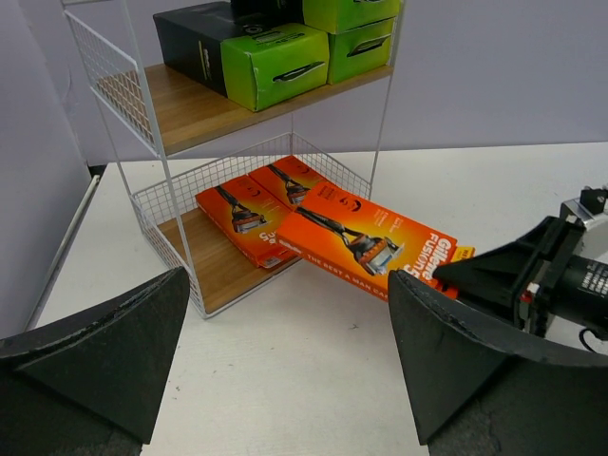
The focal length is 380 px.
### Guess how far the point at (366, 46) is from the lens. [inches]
Somewhere near 15.7 inches.

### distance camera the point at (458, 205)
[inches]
That's 25.8 inches.

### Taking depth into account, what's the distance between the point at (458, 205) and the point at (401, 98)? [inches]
Straight line: 9.2 inches.

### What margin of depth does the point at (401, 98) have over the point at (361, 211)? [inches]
11.2 inches more distance.

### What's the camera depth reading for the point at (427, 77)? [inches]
The depth is 27.0 inches.

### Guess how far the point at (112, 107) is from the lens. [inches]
Roughly 15.0 inches.

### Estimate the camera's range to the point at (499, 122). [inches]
30.4 inches, roughly.

